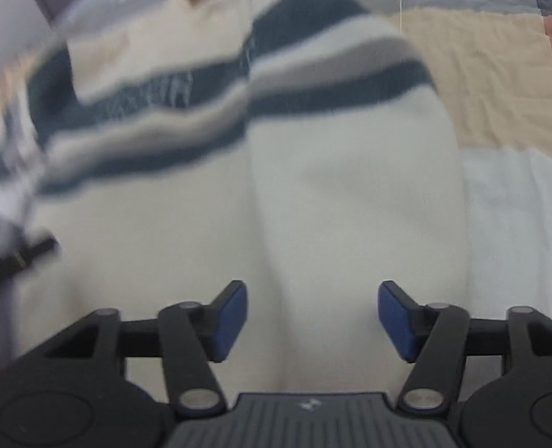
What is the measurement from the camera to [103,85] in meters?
0.469

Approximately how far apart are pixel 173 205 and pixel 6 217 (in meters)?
0.287

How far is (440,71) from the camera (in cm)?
33.6

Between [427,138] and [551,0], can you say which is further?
[551,0]

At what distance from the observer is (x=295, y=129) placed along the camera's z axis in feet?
0.922

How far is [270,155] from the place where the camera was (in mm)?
273

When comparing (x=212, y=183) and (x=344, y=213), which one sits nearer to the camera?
(x=344, y=213)

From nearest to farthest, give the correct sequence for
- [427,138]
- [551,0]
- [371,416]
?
[371,416]
[427,138]
[551,0]

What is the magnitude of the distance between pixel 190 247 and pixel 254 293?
0.061 metres

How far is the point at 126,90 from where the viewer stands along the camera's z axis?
1.430 ft

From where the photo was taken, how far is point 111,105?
0.426m

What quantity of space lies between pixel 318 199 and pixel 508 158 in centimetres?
16.7

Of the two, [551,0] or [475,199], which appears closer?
[475,199]

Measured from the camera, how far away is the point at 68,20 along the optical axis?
29.73 inches

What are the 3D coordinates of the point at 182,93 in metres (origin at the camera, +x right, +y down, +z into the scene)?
(-0.108, -0.145, 0.404)

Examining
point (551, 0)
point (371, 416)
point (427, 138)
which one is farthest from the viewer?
point (551, 0)

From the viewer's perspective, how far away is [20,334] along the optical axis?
293mm

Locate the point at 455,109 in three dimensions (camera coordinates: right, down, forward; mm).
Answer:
(163, -103, 308)

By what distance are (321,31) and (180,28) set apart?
0.828 feet

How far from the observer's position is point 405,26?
1.252 feet

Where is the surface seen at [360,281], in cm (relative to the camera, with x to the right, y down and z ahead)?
(4.8, 3.3, 21.2)

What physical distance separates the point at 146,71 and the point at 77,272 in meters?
0.284

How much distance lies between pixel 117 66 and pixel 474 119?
475 mm
